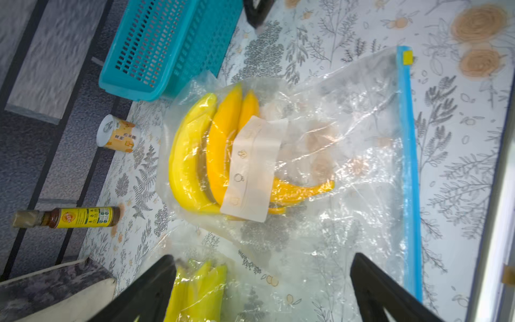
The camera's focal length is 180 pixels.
Q: In OpenGL-style texture coordinates with v = 0 at the bottom of the image, which has the greater v, the white label seen at (251, 170) or the yellow slider seen at (407, 58)?
A: the yellow slider
Q: If the white label seen at (251, 170) shifted slightly left in the frame, would the horizontal distance between the white label seen at (251, 170) and the yellow slider seen at (407, 58) shrink?
A: no
Q: Suppose the white label seen at (251, 170) and the yellow slider seen at (407, 58) trade spots. Would the white label seen at (251, 170) then be the one farther left in the image?
A: no
